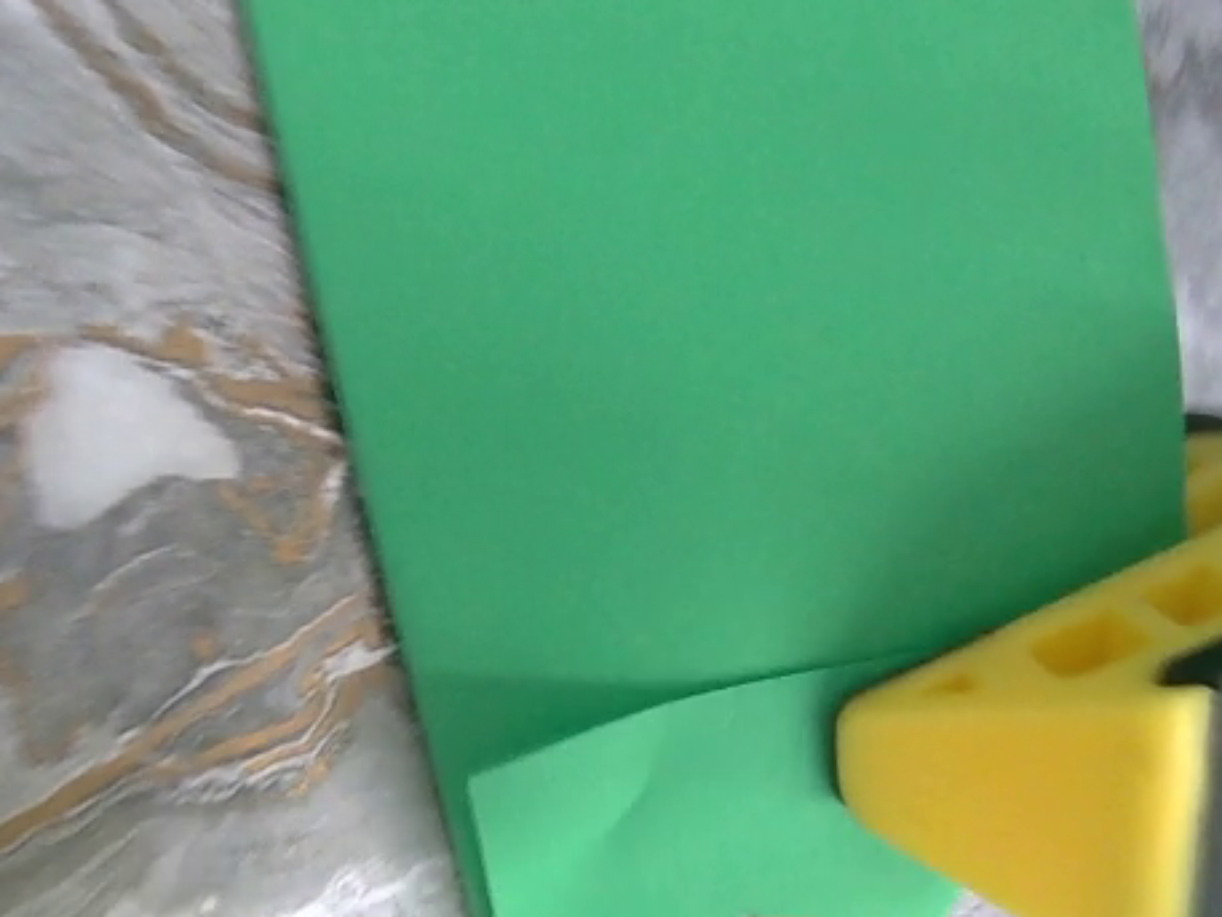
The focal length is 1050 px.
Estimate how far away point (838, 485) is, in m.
0.127
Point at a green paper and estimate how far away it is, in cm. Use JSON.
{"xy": [680, 822], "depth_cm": 13.4}
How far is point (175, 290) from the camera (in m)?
0.115
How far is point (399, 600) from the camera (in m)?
0.130
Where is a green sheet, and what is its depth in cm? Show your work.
Location: (739, 287)
Opposite edges: (386, 581), (1176, 389)
Size in the image = sqrt((1176 - 386)^2 + (581 - 389)^2) = 813 px
Physical size ≈ 9.8 cm
Distance = focal length * physical size / size in the image = 1050 * 9.8 / 813 = 12.7 cm
